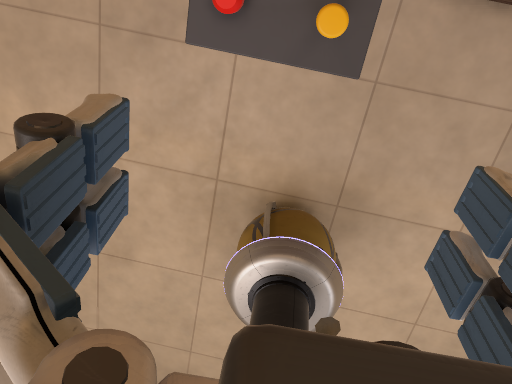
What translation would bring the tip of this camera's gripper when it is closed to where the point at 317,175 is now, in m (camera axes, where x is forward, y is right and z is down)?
(1.271, 0.205, -0.058)

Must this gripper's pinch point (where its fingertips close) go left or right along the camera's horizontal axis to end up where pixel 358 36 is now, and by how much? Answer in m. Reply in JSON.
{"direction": "right", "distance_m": 0.074}

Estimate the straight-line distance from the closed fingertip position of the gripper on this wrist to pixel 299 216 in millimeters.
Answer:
1160

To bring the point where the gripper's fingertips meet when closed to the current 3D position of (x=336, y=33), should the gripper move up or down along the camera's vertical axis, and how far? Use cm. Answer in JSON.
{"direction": "up", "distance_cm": 10.8}

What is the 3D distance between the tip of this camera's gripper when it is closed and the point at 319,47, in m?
0.239

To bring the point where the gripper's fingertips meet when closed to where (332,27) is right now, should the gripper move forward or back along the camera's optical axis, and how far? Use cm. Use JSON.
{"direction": "forward", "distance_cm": 12.4}

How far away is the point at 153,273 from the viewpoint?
170.0cm

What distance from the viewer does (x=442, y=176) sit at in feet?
4.484

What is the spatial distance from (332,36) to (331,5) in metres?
0.019

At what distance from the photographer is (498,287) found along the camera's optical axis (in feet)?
0.415

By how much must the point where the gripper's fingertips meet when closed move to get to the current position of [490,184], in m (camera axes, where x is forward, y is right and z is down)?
(-0.020, 0.063, -0.002)

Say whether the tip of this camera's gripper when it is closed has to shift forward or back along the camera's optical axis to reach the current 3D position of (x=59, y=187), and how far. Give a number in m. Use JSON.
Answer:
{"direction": "back", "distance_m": 0.051}

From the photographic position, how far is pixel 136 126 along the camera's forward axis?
1.423 meters

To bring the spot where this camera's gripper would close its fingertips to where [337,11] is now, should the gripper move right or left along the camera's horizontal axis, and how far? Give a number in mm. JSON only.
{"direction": "right", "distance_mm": 42}

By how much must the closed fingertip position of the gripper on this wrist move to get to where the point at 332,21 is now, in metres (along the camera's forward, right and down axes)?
(0.123, 0.039, -0.115)

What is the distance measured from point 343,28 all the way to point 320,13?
19mm

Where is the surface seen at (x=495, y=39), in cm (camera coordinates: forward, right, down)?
(117.1, 69.9, -44.5)

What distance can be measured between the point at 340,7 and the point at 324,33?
0.062 feet

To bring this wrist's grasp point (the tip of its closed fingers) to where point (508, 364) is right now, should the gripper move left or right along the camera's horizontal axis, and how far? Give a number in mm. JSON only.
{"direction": "right", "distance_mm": 55}

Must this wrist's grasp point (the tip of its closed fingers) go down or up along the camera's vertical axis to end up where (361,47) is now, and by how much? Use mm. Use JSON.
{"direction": "up", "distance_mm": 123}
